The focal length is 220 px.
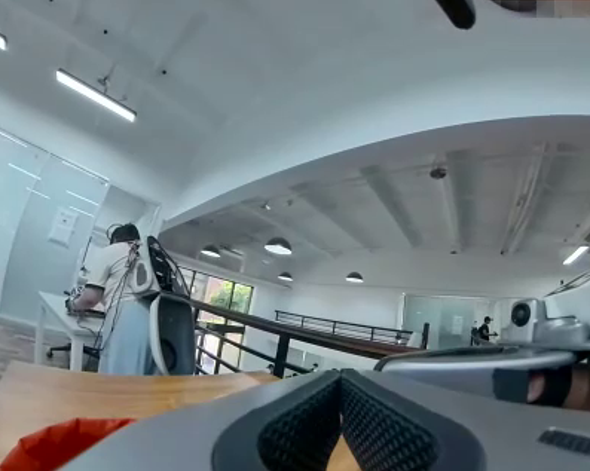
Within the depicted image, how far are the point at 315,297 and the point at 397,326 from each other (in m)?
2.67

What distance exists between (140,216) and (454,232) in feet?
21.16

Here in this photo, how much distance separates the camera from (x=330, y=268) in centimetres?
689.0

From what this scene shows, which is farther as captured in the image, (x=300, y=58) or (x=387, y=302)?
(x=387, y=302)

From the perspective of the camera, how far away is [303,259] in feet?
24.54

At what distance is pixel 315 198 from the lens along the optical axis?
4571mm

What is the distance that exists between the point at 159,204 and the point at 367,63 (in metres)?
3.74

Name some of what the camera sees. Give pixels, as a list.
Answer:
- container [51, 450]

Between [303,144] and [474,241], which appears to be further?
[474,241]

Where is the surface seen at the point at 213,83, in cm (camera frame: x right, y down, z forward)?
(-118.8, -210.1, 286.1)

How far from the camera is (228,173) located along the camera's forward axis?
2611 mm

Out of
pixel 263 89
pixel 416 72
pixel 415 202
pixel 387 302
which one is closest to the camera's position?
pixel 416 72

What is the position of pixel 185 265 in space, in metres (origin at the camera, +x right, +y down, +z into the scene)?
(-3.158, 0.787, 6.247)

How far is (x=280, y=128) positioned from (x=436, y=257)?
5205 millimetres

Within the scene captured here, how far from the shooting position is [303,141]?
178.9 centimetres

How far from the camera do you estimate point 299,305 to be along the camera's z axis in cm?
703.0

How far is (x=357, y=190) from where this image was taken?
4.01 metres

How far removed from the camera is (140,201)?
383.3cm
